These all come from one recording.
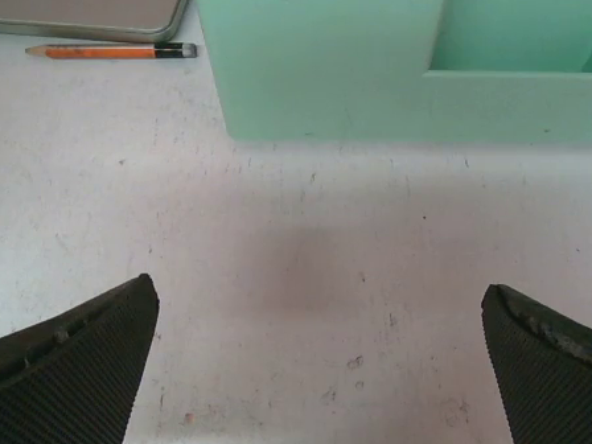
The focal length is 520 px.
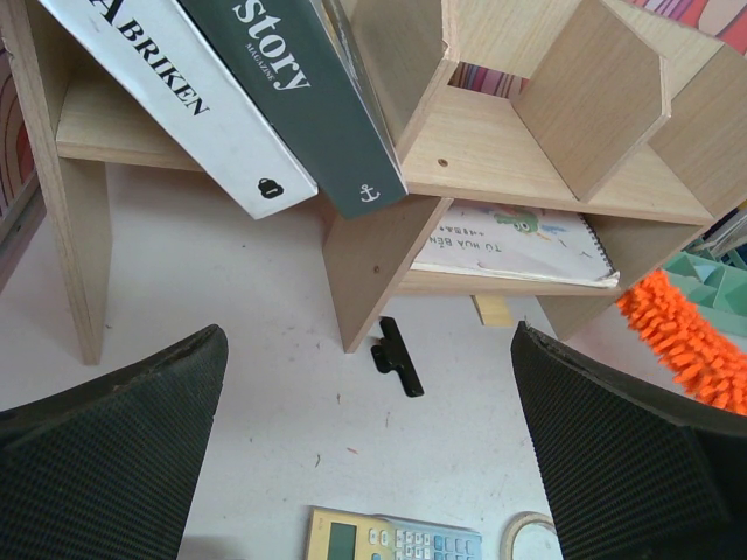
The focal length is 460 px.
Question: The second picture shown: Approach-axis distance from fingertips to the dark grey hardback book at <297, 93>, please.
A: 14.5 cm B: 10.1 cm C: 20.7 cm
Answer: B: 10.1 cm

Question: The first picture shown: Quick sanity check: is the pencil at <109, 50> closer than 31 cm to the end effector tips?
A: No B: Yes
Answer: B: Yes

